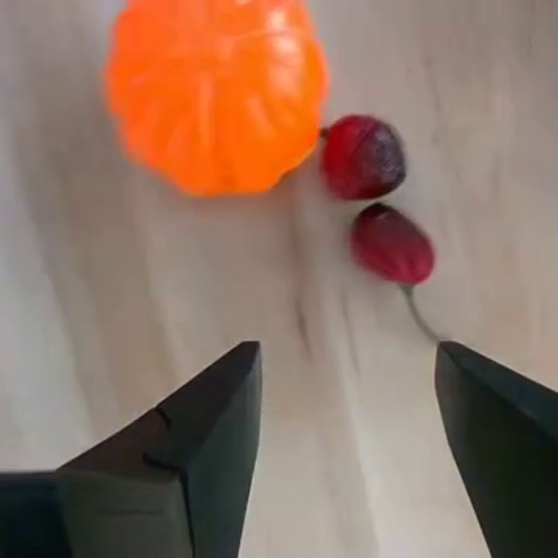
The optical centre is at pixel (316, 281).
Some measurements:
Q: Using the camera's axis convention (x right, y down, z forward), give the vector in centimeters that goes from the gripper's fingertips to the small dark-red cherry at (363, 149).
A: [0.2, -5.0, 1.5]
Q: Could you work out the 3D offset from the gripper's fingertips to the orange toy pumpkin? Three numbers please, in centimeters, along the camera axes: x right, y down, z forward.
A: [-3.0, -6.2, -0.5]
